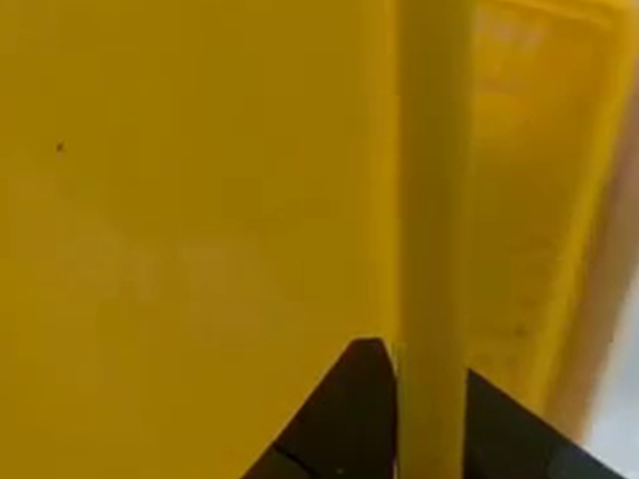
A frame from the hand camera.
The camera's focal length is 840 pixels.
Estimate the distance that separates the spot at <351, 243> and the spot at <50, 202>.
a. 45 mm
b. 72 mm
b.
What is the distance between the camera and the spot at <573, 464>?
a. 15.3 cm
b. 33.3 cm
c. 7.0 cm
c.
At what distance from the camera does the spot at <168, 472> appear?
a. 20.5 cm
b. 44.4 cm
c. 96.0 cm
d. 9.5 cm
a.
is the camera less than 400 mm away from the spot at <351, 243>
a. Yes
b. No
a.
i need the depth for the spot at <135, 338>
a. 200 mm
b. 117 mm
a.
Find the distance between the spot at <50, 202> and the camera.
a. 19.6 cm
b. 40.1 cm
a.
